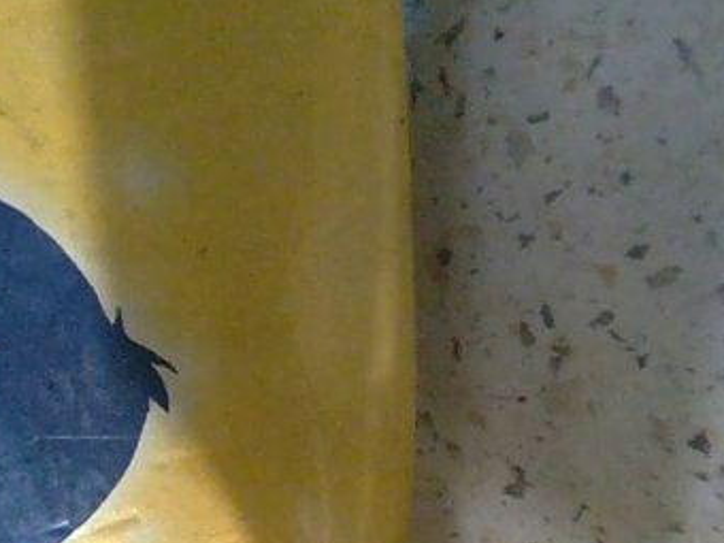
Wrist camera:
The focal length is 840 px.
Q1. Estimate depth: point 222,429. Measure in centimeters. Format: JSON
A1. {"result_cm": 10.5}

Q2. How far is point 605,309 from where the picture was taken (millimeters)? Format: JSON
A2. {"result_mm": 80}

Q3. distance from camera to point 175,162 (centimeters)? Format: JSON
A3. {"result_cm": 10.0}

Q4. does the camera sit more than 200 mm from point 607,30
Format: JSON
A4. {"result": false}

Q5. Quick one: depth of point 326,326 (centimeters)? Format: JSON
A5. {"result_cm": 9.8}

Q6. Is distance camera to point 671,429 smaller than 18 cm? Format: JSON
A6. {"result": true}

